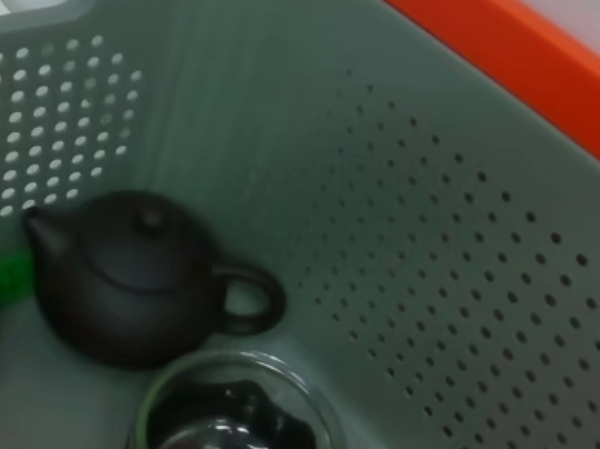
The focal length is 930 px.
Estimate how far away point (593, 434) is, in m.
0.306
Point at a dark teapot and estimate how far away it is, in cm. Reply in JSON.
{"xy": [131, 274], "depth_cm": 35.6}
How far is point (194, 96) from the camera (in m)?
0.384
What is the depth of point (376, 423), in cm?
38.0
